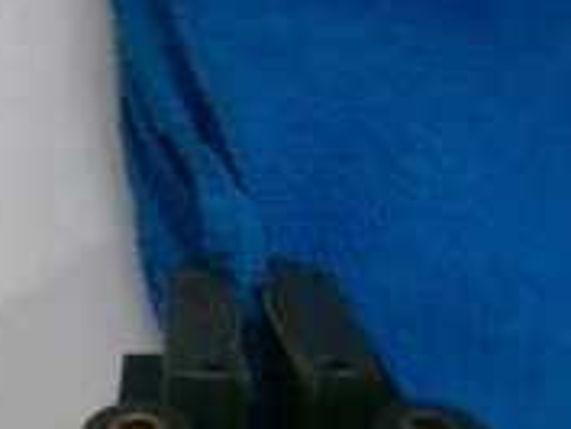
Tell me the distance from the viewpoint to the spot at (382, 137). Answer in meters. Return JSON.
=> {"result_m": 0.127}
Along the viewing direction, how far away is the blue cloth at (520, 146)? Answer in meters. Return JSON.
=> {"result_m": 0.136}
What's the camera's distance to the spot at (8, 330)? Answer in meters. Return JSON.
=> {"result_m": 0.110}
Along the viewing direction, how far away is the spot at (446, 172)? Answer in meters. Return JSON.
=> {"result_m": 0.127}
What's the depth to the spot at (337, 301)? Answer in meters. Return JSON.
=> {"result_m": 0.090}
